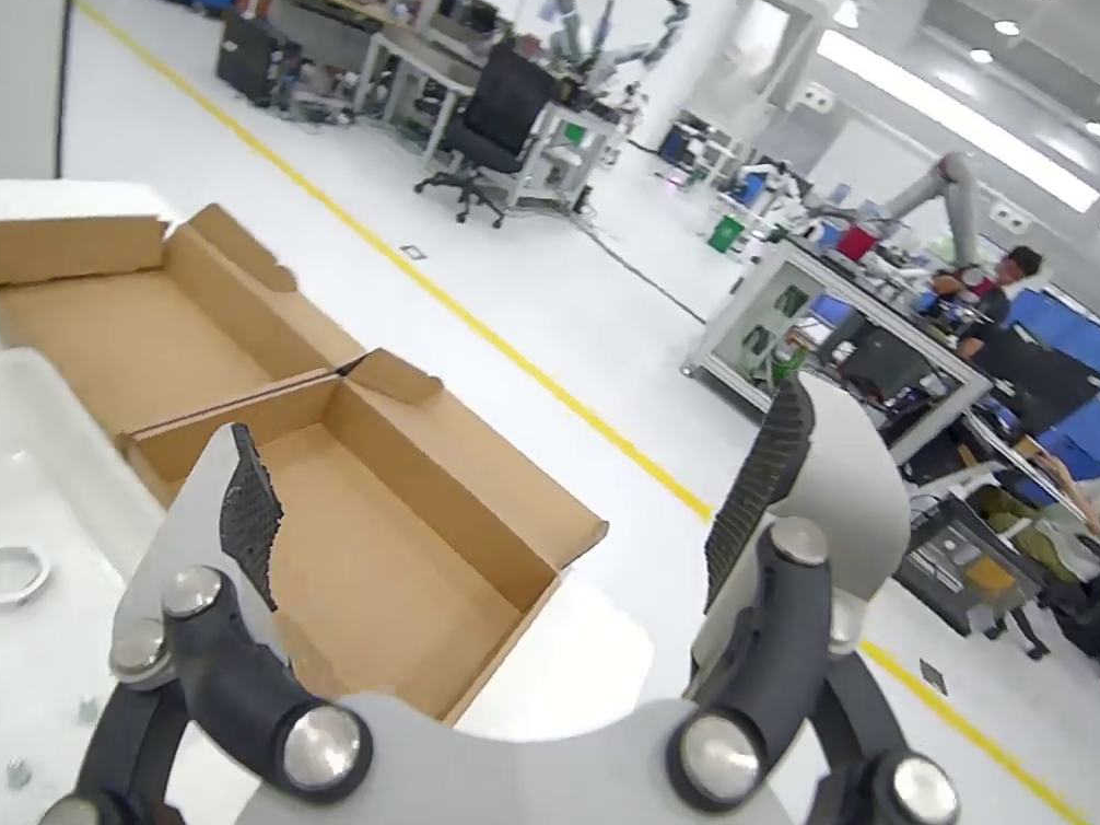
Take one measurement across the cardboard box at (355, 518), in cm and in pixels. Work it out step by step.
True span ≈ 33.6 cm
Edge pixels: (223, 405), (507, 648)
Span in the image = √((507 − 223)² + (648 − 405)²) = 374 px
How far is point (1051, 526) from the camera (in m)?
2.412
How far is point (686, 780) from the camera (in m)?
0.054
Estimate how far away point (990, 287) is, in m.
2.811
